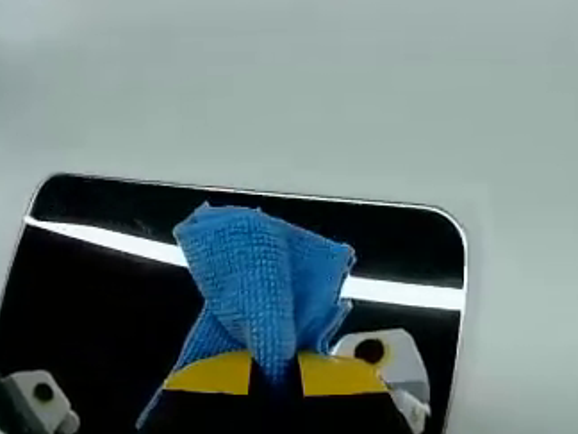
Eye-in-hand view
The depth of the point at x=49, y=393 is 0.145 meters.
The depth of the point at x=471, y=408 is 0.116 meters.
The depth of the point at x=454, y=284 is 0.130 meters.
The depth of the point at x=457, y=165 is 0.152 meters.
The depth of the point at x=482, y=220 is 0.141 meters.
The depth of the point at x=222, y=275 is 0.109 meters.
